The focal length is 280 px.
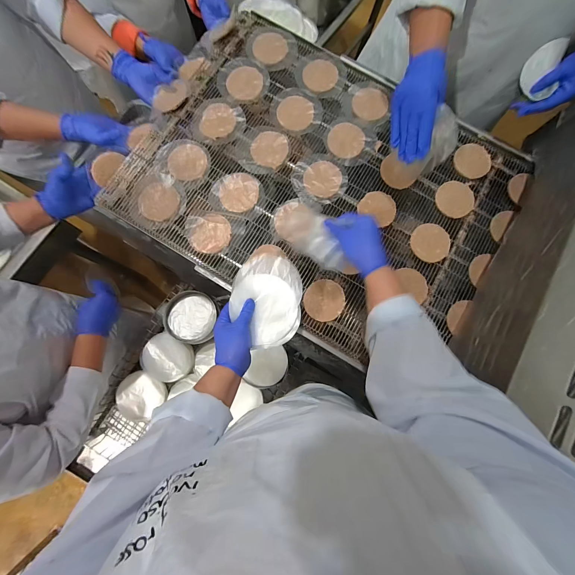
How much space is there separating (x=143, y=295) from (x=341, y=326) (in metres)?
1.237

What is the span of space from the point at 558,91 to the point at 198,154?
0.743m

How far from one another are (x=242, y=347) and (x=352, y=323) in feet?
0.775

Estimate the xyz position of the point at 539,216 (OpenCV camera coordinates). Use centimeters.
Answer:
(44.7, -12.6, 49.7)

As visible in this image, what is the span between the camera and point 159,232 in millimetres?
596

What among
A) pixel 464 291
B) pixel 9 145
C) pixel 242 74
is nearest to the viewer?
pixel 464 291

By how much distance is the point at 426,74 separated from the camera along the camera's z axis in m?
0.455

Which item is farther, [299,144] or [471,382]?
[299,144]

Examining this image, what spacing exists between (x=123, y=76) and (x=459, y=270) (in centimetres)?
87.9

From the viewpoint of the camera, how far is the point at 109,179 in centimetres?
61.9

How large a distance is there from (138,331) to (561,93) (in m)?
1.201

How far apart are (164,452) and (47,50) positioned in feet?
3.261

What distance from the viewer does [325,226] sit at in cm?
48.9

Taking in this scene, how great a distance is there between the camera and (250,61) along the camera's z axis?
0.671 m

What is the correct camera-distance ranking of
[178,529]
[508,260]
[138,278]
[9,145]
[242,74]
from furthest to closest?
1. [138,278]
2. [9,145]
3. [242,74]
4. [508,260]
5. [178,529]

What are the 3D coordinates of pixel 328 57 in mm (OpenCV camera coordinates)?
(101, -564, 686)

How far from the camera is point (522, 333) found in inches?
15.43

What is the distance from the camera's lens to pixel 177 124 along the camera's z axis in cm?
64.6

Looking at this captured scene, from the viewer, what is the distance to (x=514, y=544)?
0.488 feet

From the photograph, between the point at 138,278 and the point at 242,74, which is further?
the point at 138,278

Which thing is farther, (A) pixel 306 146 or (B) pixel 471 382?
(A) pixel 306 146

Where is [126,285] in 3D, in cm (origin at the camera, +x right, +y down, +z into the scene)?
(-80.3, -0.8, 139.2)

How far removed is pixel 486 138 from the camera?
659 mm
